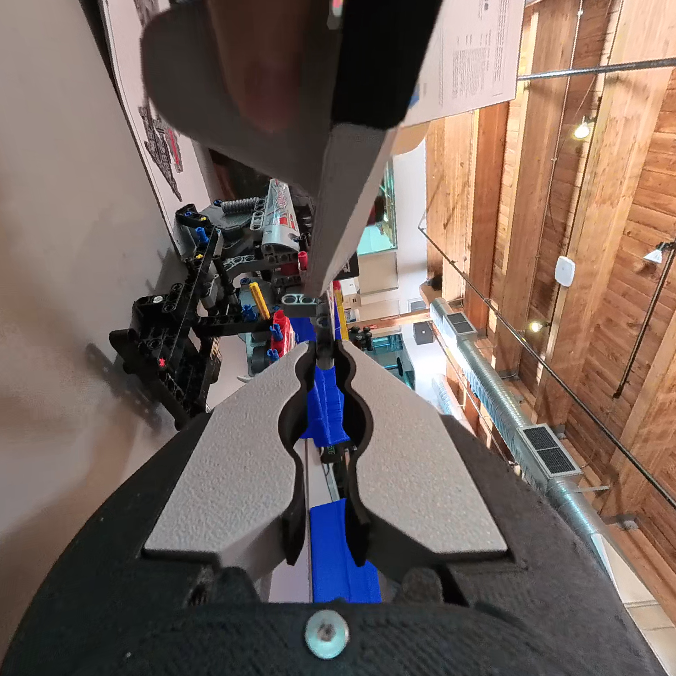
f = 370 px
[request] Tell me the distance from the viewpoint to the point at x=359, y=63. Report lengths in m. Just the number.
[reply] 0.08
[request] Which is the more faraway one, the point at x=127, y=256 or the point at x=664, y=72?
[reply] point at x=664, y=72
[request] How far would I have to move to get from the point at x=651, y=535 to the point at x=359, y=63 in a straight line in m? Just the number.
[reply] 4.94
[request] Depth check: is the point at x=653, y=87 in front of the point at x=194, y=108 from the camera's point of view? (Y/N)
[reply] N.
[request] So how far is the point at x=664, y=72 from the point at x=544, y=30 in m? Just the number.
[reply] 1.41
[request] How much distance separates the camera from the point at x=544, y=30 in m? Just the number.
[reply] 3.83
